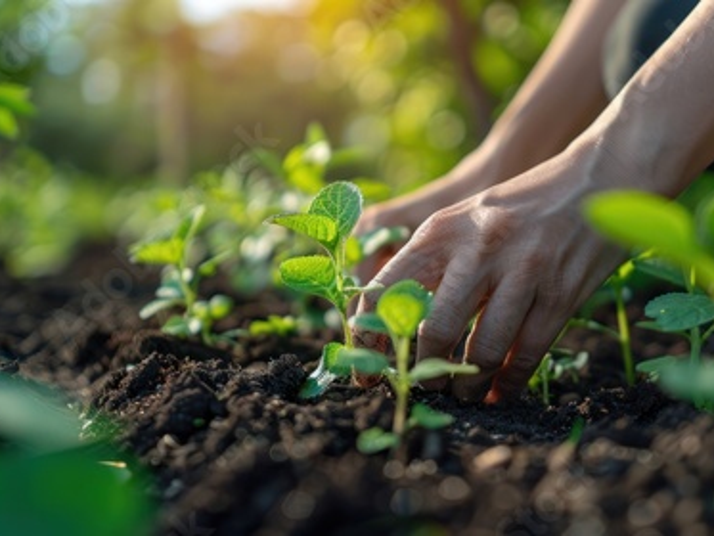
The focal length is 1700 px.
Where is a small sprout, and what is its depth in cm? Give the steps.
Pixel: (332, 265)
Endpoints: (320, 393), (337, 182)
Size in pixels = sqrt((337 - 320)**2 + (393 - 182)**2) = 212 px
Actual size ~ 12.2 cm
Distance from the camera = focal length * actual size / size in pixels = 1700 * 12.2 / 212 = 97.8 cm
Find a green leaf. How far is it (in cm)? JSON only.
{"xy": [655, 230], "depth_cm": 71.9}
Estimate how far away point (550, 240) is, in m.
0.972
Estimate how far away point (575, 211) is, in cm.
97.5
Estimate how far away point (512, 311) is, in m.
0.981
